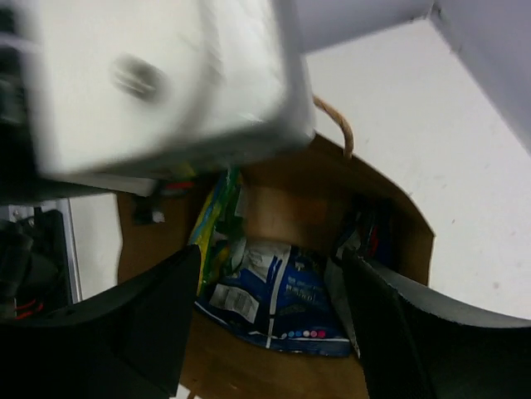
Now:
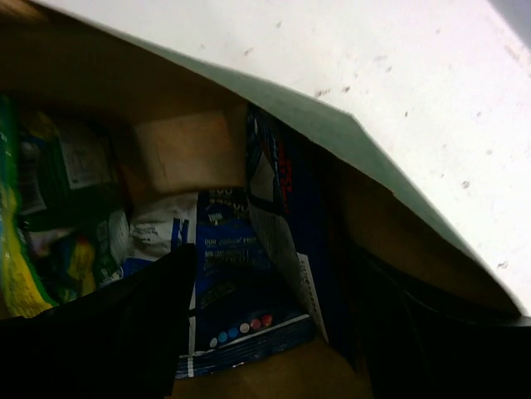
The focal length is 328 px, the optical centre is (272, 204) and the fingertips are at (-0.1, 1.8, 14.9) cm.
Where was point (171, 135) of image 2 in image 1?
[284, 202]
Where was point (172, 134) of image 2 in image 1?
[286, 201]
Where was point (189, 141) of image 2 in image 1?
[295, 210]
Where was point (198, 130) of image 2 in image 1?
[305, 206]
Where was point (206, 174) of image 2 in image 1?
[296, 235]
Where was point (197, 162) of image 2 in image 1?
[293, 225]
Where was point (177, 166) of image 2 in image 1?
[280, 223]
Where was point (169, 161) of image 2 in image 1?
[277, 218]
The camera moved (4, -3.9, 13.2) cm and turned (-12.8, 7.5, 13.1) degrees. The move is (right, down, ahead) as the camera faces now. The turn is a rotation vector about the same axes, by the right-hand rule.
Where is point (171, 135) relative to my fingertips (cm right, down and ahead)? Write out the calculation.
Same point in image 1: (284, 202)
Lens distortion: small
Corrected for the turn = (284, 202) rotated by (12.8, -7.5, -13.1) degrees = (232, 130)
Disparity in x = 232 − 171 = 61 px
Pixels from centre = 232 − 272 = -40 px
Depth = (focal length × move right − pixels from centre × move ahead) ÷ disparity = (328 × 4 − (-40) × 13.2) ÷ 61 = (1312 − (-528)) ÷ 61 = 1840 ÷ 61 = 30.2 cm
Right of the camera = (x − centre x) × depth ÷ focal length = (171 − 272) × 30.2 ÷ 328 = -9.3 cm
Down from the camera = (y − centre y) × depth ÷ focal length = (135 − 204) × 30.2 ÷ 328 = -6.4 cm
Offset = (right, down, depth) − fingertips = (-9.3, -6.4, 30.2) − (-0.1, 1.8, 14.9) = (-9.2, -8.2, 15.3) cm
Between the fingers? no
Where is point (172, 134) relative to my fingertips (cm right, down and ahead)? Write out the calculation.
Same point in image 1: (286, 201)
Lens distortion: small
Corrected for the turn = (286, 201) rotated by (12.8, -7.5, -13.1) degrees = (233, 129)
Disparity in x = 233 − 172 = 61 px
Pixels from centre = 233 − 272 = -39 px
Depth = (focal length × move right − pixels from centre × move ahead) ÷ disparity = (328 × 4 − (-39) × 13.2) ÷ 61 = (1312 − (-514.8)) ÷ 61 = 1826.8 ÷ 61 = 29.9 cm
Right of the camera = (x − centre x) × depth ÷ focal length = (172 − 272) × 29.9 ÷ 328 = -9.1 cm
Down from the camera = (y − centre y) × depth ÷ focal length = (134 − 204) × 29.9 ÷ 328 = -6.4 cm
Offset = (right, down, depth) − fingertips = (-9.1, -6.4, 29.9) − (-0.1, 1.8, 14.9) = (-9.0, -8.2, 15.0) cm
Between the fingers? no
